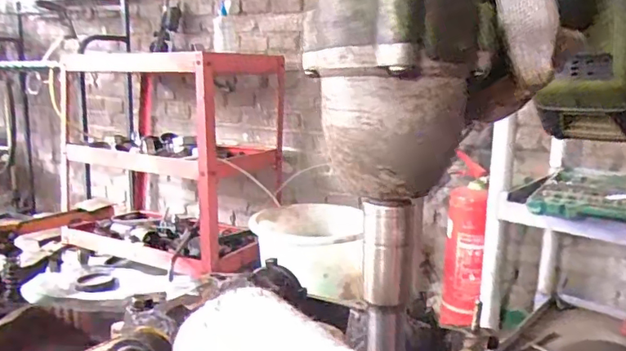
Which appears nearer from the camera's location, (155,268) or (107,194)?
(155,268)

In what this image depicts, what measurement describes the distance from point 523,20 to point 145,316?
219mm

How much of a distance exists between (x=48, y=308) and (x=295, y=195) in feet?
3.001

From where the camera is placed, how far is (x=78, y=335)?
1.336 meters

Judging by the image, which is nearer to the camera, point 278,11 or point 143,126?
point 278,11

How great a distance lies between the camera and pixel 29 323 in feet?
4.216

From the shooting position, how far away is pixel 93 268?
6.056ft

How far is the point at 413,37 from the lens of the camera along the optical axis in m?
0.170

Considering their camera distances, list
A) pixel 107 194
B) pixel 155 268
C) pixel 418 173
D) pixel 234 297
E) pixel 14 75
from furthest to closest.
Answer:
pixel 107 194 → pixel 14 75 → pixel 155 268 → pixel 418 173 → pixel 234 297

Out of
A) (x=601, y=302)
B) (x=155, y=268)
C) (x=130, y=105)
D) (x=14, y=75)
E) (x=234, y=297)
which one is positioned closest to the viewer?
(x=234, y=297)

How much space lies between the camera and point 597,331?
1.287m

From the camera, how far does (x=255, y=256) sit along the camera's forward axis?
5.997ft

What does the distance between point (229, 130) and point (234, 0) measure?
503 millimetres

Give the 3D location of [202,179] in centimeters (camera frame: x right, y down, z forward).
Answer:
(-32.9, 1.1, 156.1)

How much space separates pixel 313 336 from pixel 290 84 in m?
1.852

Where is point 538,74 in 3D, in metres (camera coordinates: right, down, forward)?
(0.095, -0.043, 0.221)

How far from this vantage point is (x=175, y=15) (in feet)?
6.442

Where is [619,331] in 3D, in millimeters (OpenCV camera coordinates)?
(749, 380, 1281)

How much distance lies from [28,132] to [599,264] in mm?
2266

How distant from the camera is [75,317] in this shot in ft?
4.375

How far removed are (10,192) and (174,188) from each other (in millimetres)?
823

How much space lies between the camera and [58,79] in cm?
182.8
